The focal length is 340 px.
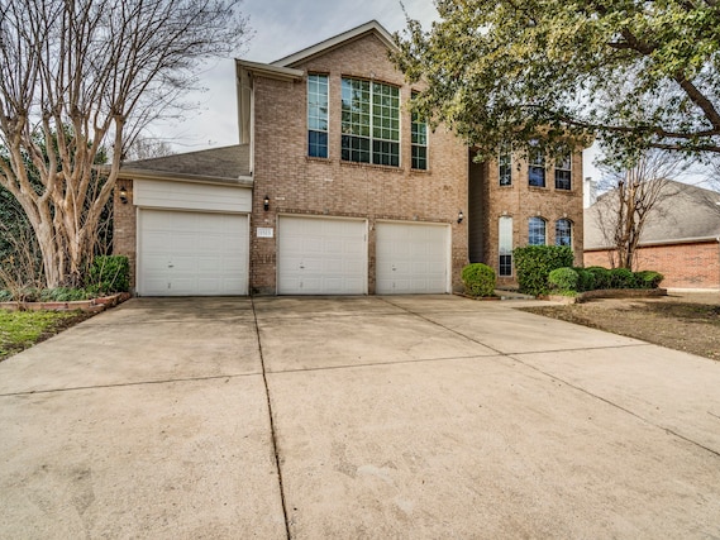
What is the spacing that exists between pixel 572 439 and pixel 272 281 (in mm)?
8335

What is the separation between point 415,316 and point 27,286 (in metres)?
7.34

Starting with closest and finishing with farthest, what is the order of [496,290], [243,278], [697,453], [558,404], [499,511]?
[499,511] < [697,453] < [558,404] < [243,278] < [496,290]

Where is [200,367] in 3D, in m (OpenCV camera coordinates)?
(-1.53, 0.94, 3.31)

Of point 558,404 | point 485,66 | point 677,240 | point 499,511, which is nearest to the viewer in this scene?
point 499,511

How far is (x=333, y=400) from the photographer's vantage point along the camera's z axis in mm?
2592

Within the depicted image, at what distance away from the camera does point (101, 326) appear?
5.10 m

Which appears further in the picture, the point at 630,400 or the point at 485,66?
the point at 485,66

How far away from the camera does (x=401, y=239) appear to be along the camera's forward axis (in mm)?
10760

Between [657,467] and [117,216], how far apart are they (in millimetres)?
10770

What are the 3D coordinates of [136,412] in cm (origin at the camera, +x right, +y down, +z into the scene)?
(-154, 99, 238)

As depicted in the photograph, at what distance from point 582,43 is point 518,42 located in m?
0.99

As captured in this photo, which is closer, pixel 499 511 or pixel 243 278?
pixel 499 511

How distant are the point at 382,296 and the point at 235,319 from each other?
486 cm

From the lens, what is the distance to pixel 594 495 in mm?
1583

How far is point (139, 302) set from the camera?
765 centimetres

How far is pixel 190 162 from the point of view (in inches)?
394

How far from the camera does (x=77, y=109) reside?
22.3 ft

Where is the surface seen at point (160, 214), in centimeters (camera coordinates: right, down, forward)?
(-523, -147, 904)

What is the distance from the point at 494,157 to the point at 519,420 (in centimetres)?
774

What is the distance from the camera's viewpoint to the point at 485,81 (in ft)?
21.3

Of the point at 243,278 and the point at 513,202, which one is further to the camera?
the point at 513,202

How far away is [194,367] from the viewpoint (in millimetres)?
3311
